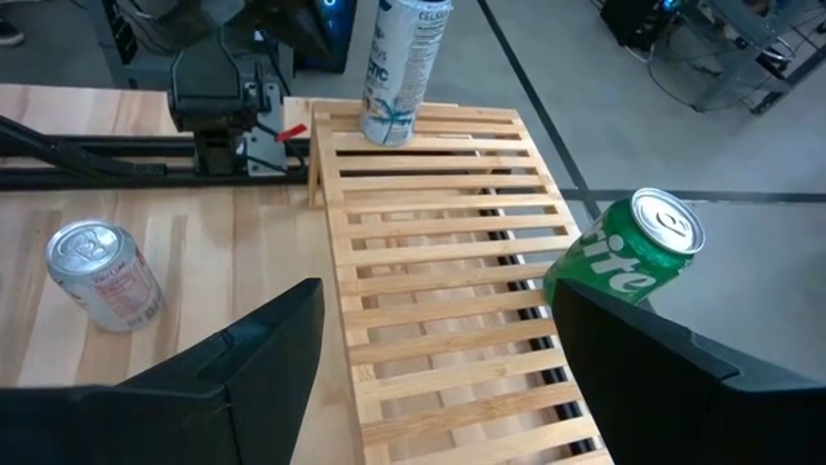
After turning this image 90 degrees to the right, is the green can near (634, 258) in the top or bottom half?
bottom
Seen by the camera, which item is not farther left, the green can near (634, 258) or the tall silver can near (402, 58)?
the green can
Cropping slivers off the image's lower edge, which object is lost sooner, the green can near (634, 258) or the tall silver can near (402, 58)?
the green can
